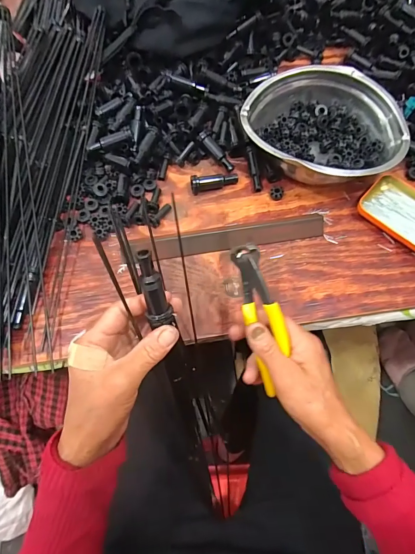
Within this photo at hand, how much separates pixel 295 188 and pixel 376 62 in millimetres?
293

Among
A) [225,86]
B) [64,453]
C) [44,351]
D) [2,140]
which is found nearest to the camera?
[64,453]

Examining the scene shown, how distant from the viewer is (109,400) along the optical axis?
262 millimetres

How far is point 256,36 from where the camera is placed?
1.866 ft

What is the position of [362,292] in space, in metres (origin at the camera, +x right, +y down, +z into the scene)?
(0.193, 0.019, 0.423)

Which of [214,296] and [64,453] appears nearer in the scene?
[64,453]

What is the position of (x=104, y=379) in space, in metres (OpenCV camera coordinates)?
(-0.082, 0.082, 0.271)

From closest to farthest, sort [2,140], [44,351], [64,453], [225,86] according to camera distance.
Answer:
[64,453] → [44,351] → [2,140] → [225,86]

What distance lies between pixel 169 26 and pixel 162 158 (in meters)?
0.211

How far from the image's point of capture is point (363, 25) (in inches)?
22.94

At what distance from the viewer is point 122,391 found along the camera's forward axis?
0.876ft

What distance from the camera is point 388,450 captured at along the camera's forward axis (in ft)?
0.984

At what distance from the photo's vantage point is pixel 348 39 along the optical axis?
1.905ft

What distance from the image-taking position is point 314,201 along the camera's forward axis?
18.78 inches

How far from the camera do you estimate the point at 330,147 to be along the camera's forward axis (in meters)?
0.495

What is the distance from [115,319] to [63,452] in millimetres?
110

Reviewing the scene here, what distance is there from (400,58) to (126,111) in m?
0.440

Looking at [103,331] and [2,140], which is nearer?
[103,331]

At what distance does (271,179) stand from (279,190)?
0.070ft

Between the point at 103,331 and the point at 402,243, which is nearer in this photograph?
the point at 103,331

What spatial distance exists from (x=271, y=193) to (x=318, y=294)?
0.505 ft

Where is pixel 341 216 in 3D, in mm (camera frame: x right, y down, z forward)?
(183, -83, 464)

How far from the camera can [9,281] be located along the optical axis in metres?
0.400
